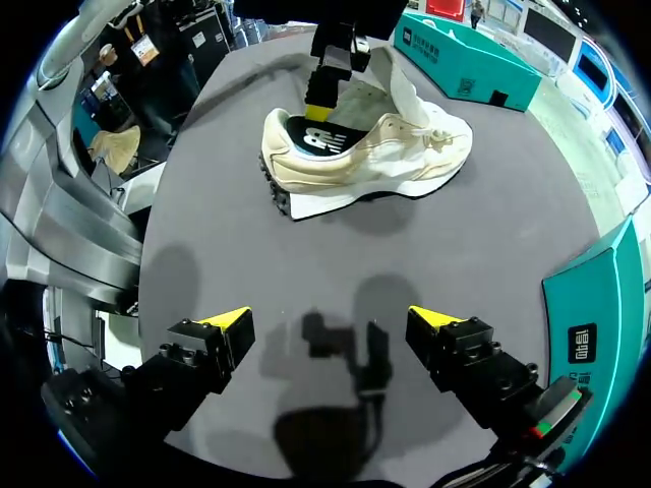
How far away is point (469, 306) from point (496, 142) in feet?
1.042

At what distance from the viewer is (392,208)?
0.842ft

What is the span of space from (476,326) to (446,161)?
21.7 centimetres

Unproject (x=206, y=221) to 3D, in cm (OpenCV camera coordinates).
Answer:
(-17.6, -1.8, 27.3)

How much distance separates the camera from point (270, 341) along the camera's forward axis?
20.7 centimetres

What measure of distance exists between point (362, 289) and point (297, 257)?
0.266ft

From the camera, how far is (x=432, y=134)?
0.200m

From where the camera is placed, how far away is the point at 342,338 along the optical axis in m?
0.204

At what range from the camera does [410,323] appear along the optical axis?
111 mm

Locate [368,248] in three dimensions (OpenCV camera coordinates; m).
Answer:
(0.044, 0.017, 0.240)

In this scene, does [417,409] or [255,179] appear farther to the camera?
[255,179]

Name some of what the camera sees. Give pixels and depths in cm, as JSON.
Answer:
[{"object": "shoe", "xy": [408, 153], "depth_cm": 21.0}]

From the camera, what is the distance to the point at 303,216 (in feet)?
0.839

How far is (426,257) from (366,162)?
12.7 cm

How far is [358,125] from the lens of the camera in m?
0.238

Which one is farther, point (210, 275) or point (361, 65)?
point (210, 275)

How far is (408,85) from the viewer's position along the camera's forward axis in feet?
0.491

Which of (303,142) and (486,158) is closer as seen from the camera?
(303,142)
